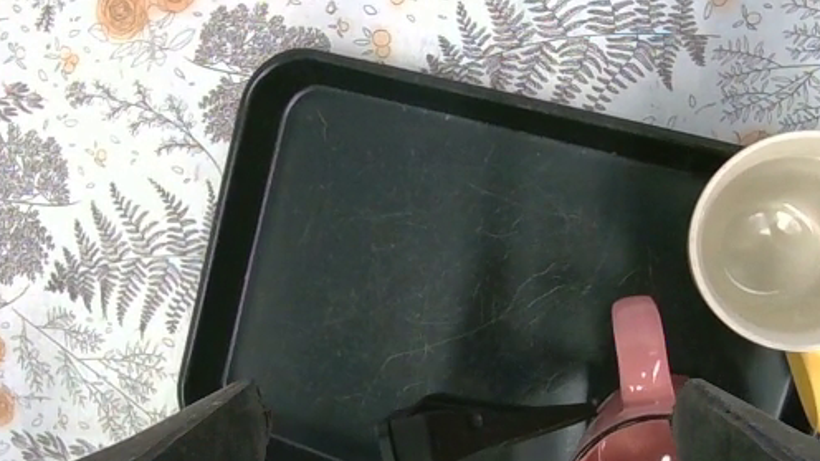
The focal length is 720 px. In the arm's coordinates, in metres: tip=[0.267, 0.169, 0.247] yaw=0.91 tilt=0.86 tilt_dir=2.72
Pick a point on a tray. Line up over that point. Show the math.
Tray: at (447, 213)
Spot straight below the gripper: (595, 323)
Offset right in the image ≈ -0.083 m
Offset up in the image ≈ 0.061 m
Image right, in the arm's axes = (cos(yaw), sin(yaw)) = (cos(0.91), sin(0.91)) = (0.614, 0.790)
Image up, in the arm's axes = (-sin(yaw), cos(yaw)) = (-0.790, 0.614)
Move = offset right × image right + offset up × image up = -0.083 × (0.614, 0.790) + 0.061 × (-0.790, 0.614) = (-0.099, -0.028) m
New position = tip + move = (0.267, 0.169) + (-0.099, -0.028) = (0.168, 0.141) m
Length of the move = √((-0.099)² + (-0.028)²) = 0.103 m
Lined up to begin with (within 0.02 m)? 0.103 ≥ 0.02, so no
